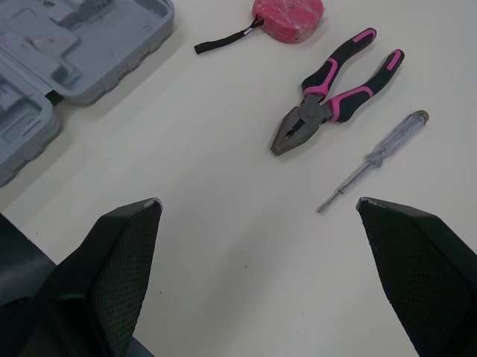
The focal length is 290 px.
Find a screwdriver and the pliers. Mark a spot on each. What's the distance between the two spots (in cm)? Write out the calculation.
Screwdriver: at (403, 133), depth ≈ 23.6 cm
Pliers: at (305, 118), depth ≈ 22.6 cm
Gap across the image ≈ 8.3 cm
Depth gap = 23.6 - 22.6 = 1.0 cm
Total distance = √(gap across the image² + depth gap²) = √(8.3² + 1.0²) = 8.4 cm
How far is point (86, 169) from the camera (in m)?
0.216
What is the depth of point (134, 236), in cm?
7.7
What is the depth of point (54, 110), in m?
0.205
